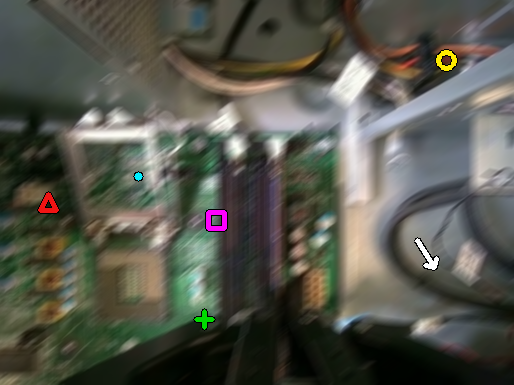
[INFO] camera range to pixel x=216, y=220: 7.1 inches
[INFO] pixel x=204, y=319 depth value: 4.2 inches
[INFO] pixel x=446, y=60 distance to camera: 6.4 inches
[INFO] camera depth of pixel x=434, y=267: 7.7 inches
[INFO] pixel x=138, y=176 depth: 7.1 inches
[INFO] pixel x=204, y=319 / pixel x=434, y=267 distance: 6.1 inches
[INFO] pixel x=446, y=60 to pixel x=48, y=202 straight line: 9.0 inches
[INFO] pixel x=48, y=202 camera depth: 7.1 inches
